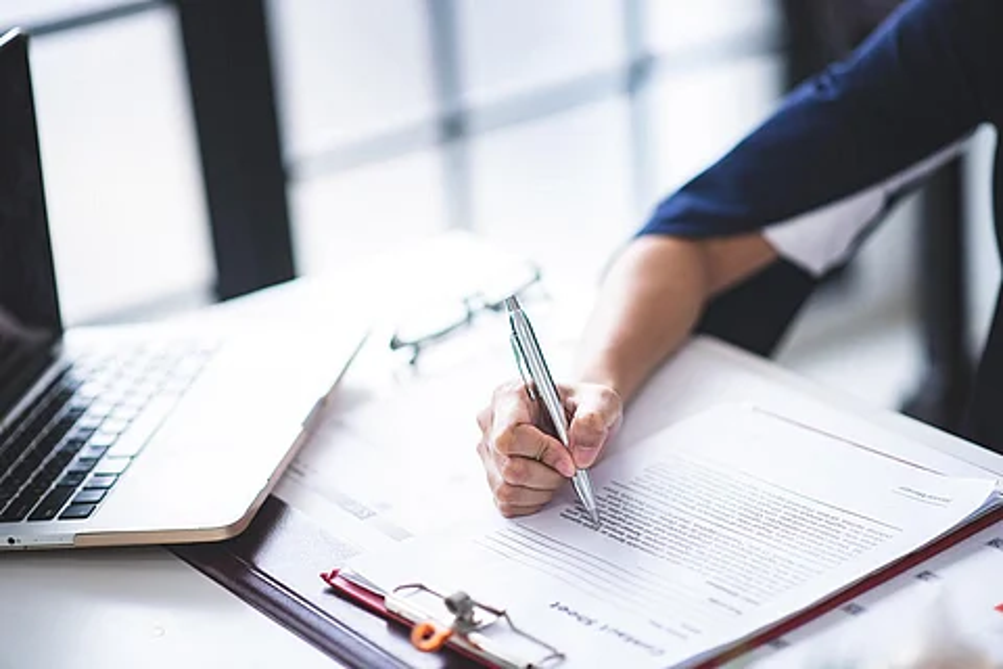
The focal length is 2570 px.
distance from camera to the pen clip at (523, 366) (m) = 1.53
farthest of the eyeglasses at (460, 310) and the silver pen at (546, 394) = eyeglasses
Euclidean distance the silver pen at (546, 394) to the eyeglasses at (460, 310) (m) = 0.26
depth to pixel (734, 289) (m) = 1.83
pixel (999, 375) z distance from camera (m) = 1.79
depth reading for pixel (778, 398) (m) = 1.63
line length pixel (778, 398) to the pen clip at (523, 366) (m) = 0.19
